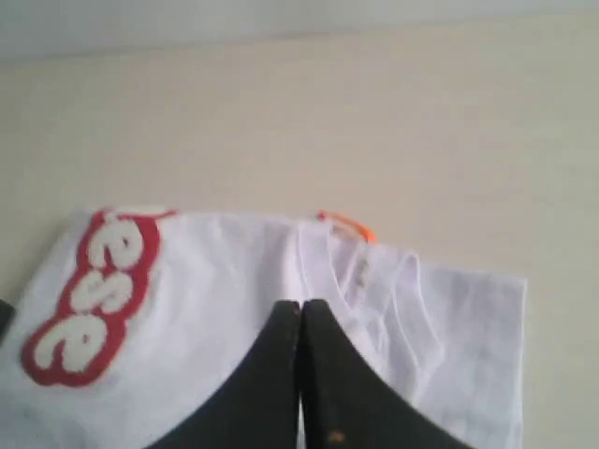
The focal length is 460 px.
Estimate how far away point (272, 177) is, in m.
0.422
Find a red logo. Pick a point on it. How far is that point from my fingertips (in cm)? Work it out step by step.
Where the fingertips would meet: pixel (303, 335), depth ≈ 12.0 cm
Red logo: pixel (69, 351), depth ≈ 31.0 cm
Ahead = object depth − fingertip depth = 31.0 − 12.0 = 19.0 cm
Right of the fingertips ≈ -15.4 cm
Down from the fingertips ≈ 6.3 cm
Total distance = √(ahead² + right² + down²) = √(19.0² + (-15.4)² + 6.3²) = 25.3 cm
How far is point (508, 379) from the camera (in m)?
0.263
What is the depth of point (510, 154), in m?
0.375
